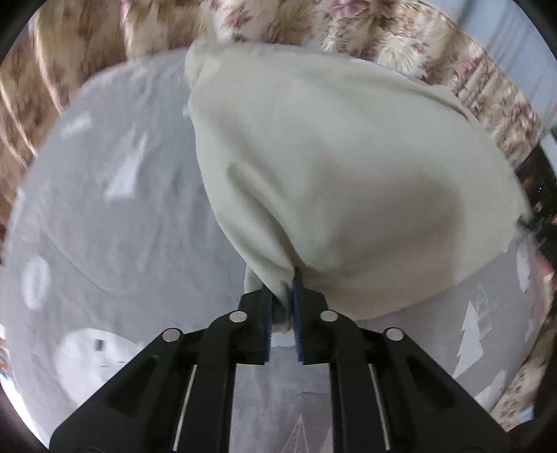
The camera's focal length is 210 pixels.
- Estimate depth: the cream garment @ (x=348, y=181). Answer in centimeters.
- around 11.8 centimetres
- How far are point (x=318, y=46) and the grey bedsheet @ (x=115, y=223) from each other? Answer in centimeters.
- around 57.6 centimetres
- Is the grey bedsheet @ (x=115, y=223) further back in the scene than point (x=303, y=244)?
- yes
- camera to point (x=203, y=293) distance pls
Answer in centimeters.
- around 13.3 centimetres
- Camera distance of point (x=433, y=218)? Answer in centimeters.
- around 12.1 centimetres
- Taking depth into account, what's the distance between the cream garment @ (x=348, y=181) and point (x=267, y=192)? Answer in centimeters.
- around 4.7 centimetres
